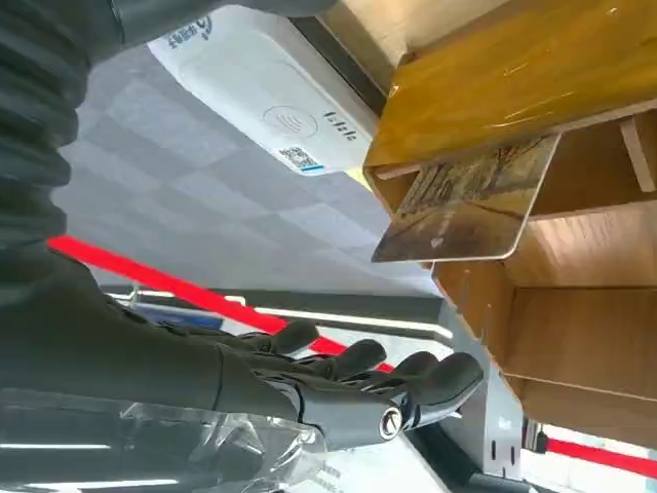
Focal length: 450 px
What's the camera depth reading for the white sensor @ (272, 98)? Use a full sentence. The z-distance from the camera to the white sensor @ (272, 98) is 213 mm.
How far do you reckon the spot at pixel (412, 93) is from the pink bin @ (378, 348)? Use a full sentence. I'd need a view that shows the pink bin, and this one doesn't.
Please tell me the depth of the spot at pixel (527, 41) as seen from the camera. Use a full sentence. The camera sees the spot at pixel (527, 41) at a depth of 147 mm.
Depth to the spot at pixel (587, 425), please. Use a full sentence. The spot at pixel (587, 425) is at a depth of 212 mm.
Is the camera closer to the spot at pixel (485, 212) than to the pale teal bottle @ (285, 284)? This photo doesn't show any pale teal bottle.
